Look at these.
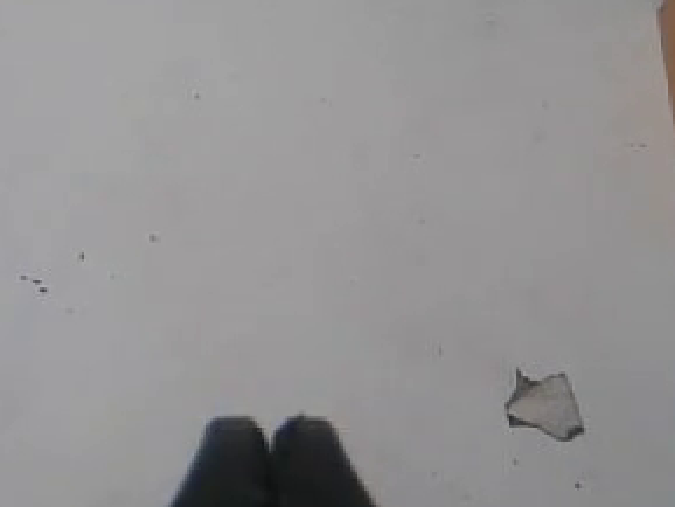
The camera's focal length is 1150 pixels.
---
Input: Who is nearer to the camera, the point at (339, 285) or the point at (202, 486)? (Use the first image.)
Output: the point at (202, 486)
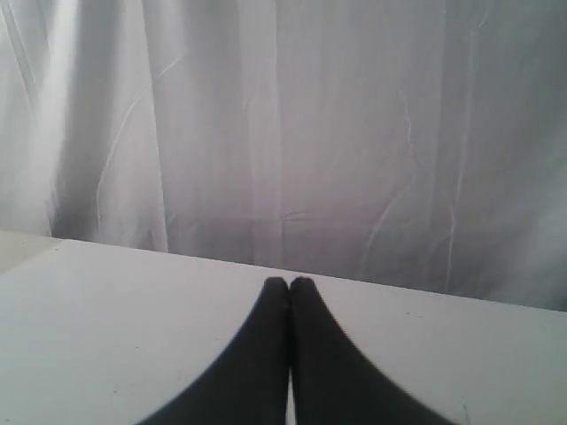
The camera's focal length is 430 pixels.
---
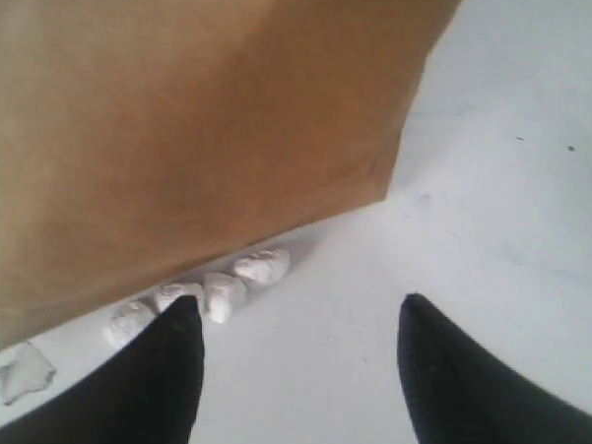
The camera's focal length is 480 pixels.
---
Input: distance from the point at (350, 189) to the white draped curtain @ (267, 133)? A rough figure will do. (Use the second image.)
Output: 192 mm
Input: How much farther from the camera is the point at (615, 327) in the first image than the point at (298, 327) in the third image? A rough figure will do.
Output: 96 mm
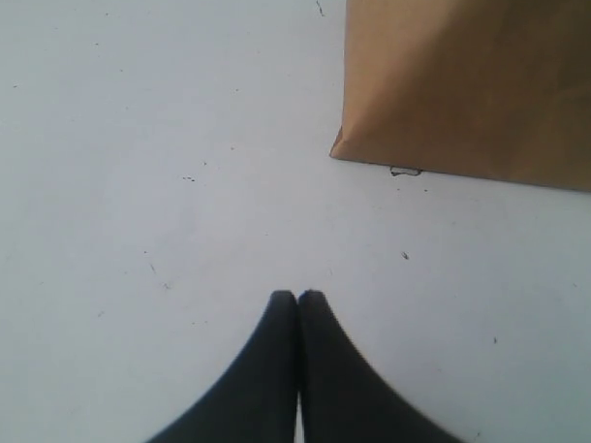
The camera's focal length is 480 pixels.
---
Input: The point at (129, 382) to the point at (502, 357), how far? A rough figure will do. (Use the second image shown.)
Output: 473 mm
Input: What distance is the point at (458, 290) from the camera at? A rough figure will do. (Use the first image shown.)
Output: 340 mm
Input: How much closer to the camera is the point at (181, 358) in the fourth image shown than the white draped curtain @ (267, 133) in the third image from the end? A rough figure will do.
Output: 595 mm
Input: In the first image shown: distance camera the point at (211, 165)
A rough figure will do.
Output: 357 mm
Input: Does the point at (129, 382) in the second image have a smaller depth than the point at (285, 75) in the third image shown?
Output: nope
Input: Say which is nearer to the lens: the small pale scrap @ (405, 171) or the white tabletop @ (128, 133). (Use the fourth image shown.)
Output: the small pale scrap
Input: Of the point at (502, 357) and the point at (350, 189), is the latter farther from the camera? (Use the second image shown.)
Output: yep
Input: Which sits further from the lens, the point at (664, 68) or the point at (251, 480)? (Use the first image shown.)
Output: the point at (664, 68)
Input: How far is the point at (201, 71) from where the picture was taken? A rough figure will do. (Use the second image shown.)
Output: 822 mm
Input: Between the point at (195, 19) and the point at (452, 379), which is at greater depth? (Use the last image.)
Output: the point at (195, 19)
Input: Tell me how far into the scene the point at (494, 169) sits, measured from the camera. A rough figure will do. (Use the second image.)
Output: 746 mm
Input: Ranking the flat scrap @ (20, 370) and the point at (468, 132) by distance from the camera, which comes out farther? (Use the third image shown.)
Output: the point at (468, 132)
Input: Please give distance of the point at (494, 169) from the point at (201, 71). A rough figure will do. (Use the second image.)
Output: 551 mm
